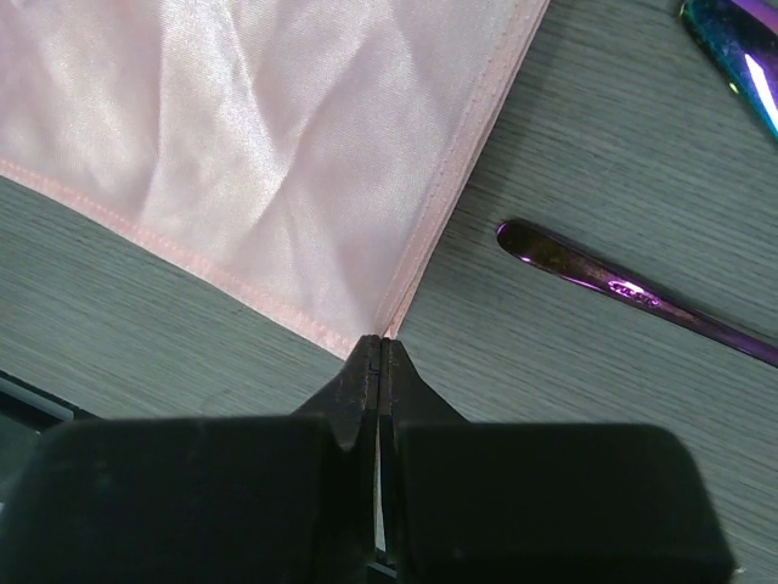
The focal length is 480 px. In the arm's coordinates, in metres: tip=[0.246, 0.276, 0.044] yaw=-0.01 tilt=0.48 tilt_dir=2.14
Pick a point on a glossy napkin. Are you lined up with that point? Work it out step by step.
Glossy napkin: pixel (285, 146)
Where the gripper would land: (401, 313)
Gap right in the image ≈ -0.041 m
Gap up in the image ≈ 0.055 m
Image right, in the arm's axes = (cos(yaw), sin(yaw)) = (cos(-0.01), sin(-0.01)) = (1.000, -0.010)
Image up, in the arm's axes = (-sin(yaw), cos(yaw)) = (0.010, 1.000)
Move = gap right × image right + gap up × image up = -0.041 × (1.000, -0.010) + 0.055 × (0.010, 1.000) = (-0.040, 0.055) m
New position = tip + move = (0.246, 0.276) + (-0.040, 0.055) = (0.206, 0.331) m
Distance to move = √((-0.040)² + 0.055²) = 0.068 m
Lined up (within 0.02 m)? 0.068 ≥ 0.02, so no
